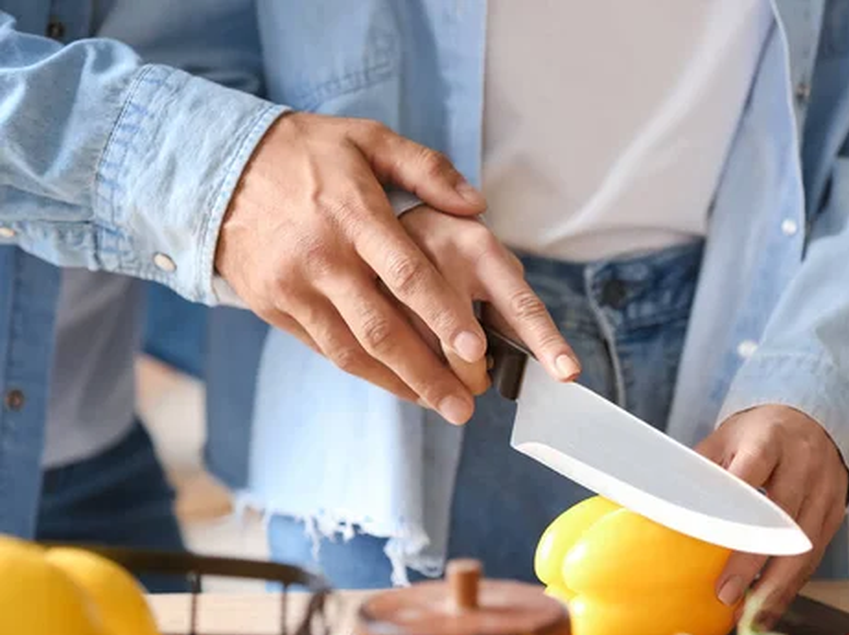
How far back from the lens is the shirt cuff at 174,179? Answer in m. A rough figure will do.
Roughly 1.21 m.
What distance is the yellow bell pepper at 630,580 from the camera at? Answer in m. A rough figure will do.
Looks like 1.15 m.
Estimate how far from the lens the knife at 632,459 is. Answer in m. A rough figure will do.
Somewhere near 1.15 m.
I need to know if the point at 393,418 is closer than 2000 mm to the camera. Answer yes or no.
Yes.
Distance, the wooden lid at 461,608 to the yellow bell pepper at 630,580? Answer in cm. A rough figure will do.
Estimated: 29 cm.
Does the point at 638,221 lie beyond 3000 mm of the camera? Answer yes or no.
No.
